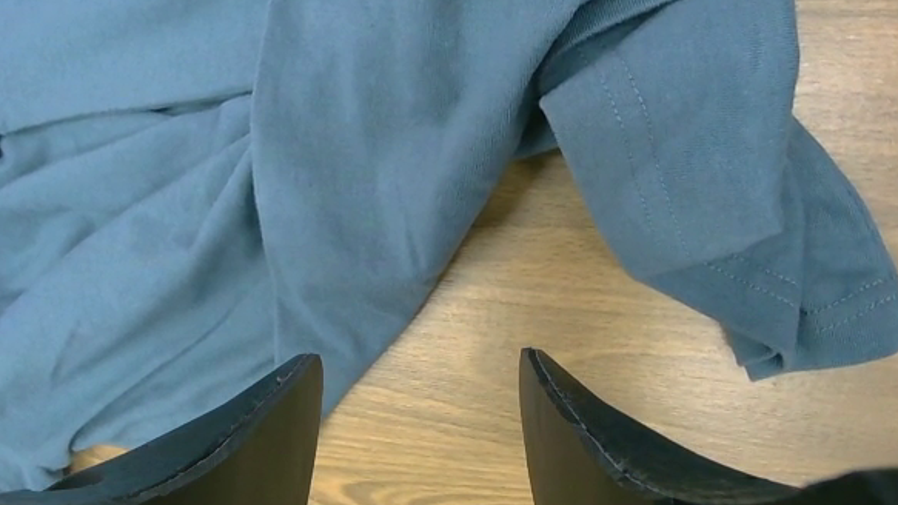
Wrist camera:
**Would a 2.2 cm forward shift leave the gripper's fingertips short of the sleeve near column 715, row 207? Write 1 for yes and 0 for no.**
1

**Which side of the sleeve near column 715, row 207 are the gripper jaws on in the image, right or left?**
Left

**In which horizontal direction in the image should the gripper be moved to increase its clearance from the shirt near column 177, row 143?**
Right

**Would the gripper's fingertips pass the shirt near column 177, row 143 on a forward move of 30 cm? Write 1 for yes and 0 for no.**
1

